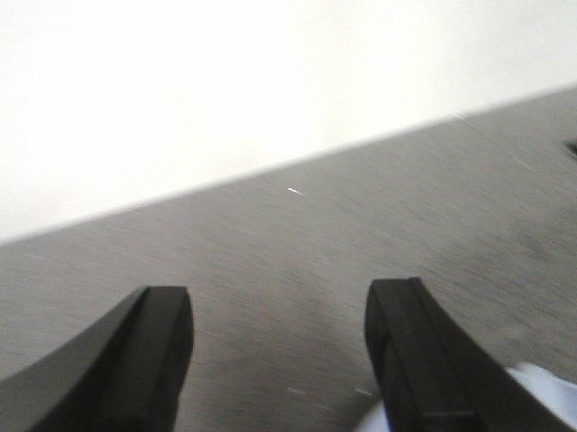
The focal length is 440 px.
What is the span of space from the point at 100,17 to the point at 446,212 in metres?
0.384

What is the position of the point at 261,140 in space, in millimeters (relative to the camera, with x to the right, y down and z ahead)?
(-18, -63, 493)

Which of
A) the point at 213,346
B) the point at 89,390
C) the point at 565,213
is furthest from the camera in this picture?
the point at 565,213

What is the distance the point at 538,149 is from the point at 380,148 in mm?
194

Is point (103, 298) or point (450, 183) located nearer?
point (103, 298)

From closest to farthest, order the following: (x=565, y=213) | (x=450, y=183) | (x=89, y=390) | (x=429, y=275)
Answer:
(x=89, y=390) → (x=429, y=275) → (x=565, y=213) → (x=450, y=183)

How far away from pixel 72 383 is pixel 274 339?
324 mm

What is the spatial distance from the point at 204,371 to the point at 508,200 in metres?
0.360

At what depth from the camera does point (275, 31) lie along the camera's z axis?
430 millimetres

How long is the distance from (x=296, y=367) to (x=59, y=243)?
1.006 feet

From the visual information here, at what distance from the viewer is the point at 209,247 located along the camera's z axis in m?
0.475

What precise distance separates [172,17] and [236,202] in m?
0.216

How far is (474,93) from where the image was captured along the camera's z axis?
543 millimetres

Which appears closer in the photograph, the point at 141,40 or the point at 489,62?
the point at 141,40

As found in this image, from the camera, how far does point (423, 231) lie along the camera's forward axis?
46.1cm

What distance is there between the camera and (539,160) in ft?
1.758

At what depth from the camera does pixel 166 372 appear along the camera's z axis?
83 mm

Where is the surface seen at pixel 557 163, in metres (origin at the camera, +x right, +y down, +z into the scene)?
(0.330, -0.040, 0.529)

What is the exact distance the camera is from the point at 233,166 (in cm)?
50.1

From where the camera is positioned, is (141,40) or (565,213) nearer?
(141,40)

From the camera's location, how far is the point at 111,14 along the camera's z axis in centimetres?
38.1

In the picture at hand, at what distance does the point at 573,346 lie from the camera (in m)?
0.346

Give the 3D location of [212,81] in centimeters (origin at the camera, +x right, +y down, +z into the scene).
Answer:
(-6.3, -11.4, 43.9)
